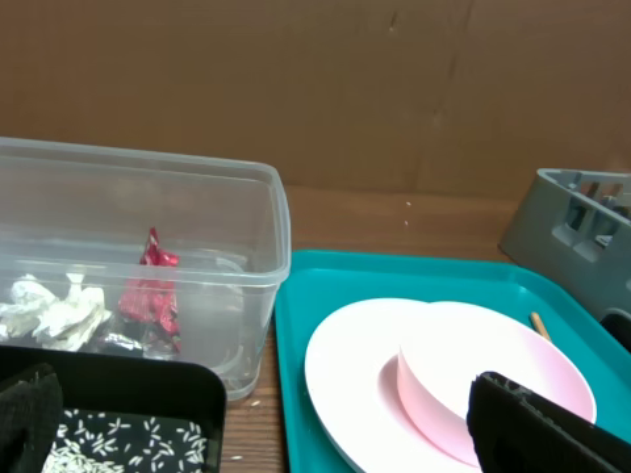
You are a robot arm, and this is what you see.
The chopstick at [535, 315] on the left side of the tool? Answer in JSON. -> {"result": false}
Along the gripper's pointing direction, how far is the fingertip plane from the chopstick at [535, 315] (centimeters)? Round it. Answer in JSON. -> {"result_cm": 26}
